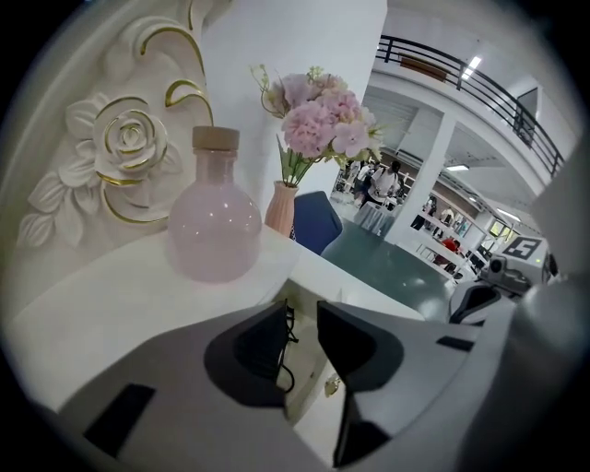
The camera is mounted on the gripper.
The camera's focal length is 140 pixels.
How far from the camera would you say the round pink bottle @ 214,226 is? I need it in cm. The camera is 8.6 cm from the round pink bottle @ 214,226.
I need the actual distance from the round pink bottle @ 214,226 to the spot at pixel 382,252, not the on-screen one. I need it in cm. Best guess: 240.4 cm.
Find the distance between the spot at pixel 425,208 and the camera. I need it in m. Around 2.201 m.
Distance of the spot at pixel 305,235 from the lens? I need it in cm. 48.9 cm.
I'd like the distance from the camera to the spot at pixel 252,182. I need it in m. Its depth is about 0.244 m.
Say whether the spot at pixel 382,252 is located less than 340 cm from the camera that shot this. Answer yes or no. Yes
